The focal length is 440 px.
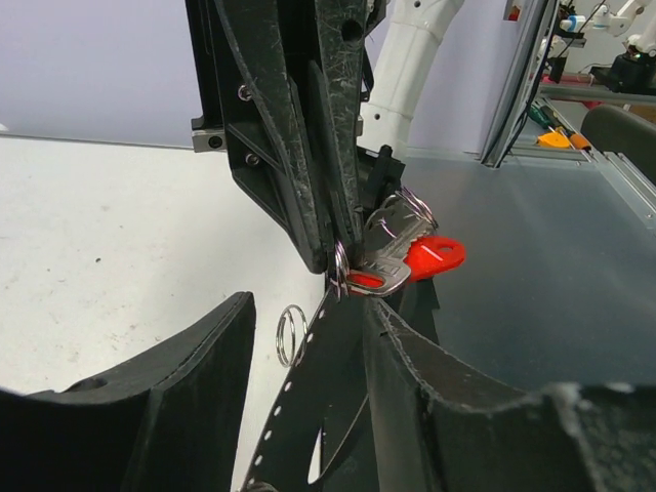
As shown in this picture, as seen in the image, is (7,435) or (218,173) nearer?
(7,435)

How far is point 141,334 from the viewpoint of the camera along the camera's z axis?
47.3 centimetres

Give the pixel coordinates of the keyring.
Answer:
[282, 337]

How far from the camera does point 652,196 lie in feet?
2.560

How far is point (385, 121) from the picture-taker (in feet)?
1.593

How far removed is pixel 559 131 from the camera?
0.993 m

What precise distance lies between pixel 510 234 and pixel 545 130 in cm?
46.9

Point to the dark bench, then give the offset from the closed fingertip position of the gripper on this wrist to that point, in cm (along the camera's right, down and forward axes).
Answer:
[556,265], offset (32.3, 0.9, 46.6)

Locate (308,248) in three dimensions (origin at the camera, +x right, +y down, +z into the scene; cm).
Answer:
(-0.7, 0.1, 14.9)

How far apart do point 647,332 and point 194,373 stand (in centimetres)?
61.6

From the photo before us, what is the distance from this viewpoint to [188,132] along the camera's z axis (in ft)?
2.731

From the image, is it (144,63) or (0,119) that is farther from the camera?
(0,119)

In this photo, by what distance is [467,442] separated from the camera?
0.048 metres

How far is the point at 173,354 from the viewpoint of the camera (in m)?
0.091

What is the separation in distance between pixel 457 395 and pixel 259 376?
400mm

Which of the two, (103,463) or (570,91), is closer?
(103,463)

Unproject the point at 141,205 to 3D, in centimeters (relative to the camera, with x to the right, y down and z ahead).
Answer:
(-27.4, -5.9, 64.8)

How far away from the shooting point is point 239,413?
0.125m

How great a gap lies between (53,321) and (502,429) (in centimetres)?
54.2
